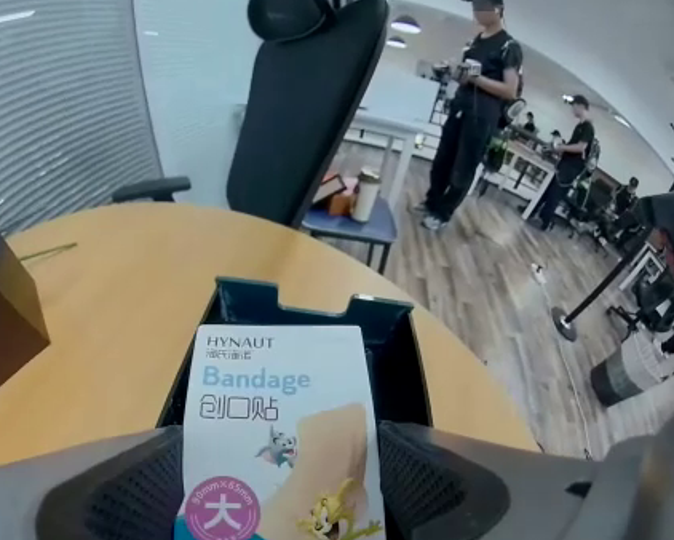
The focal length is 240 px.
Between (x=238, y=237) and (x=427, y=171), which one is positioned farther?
(x=427, y=171)

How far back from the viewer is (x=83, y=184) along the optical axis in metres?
0.444

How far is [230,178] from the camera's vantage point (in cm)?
62.9

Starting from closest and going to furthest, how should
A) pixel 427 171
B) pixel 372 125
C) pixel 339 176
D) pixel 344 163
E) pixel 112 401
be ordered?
pixel 112 401 → pixel 339 176 → pixel 372 125 → pixel 344 163 → pixel 427 171

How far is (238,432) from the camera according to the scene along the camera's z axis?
0.246 feet

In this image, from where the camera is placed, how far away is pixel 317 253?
0.865 ft

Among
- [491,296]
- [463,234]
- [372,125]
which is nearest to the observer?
[372,125]

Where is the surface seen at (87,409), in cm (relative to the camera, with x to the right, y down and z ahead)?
(-16.8, 9.3, 9.1)

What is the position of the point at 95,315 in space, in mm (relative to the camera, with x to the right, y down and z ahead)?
(-214, 34, 145)

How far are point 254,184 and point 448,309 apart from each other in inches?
49.98

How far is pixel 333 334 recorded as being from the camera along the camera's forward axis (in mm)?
108

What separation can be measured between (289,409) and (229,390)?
0.027 m

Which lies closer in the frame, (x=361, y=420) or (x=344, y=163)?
(x=361, y=420)

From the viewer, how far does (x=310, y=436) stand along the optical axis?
8.2cm

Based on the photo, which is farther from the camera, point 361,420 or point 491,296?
point 491,296

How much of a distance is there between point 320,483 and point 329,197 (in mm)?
963

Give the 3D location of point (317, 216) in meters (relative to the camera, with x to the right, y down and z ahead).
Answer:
(-0.075, -0.213, 0.964)

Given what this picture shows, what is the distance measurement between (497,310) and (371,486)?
5.650 feet

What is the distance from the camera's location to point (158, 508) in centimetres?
3.8

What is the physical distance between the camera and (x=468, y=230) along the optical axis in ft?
7.248

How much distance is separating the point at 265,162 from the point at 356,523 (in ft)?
1.547

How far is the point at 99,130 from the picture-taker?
0.454 m

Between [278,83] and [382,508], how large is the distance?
0.535 metres
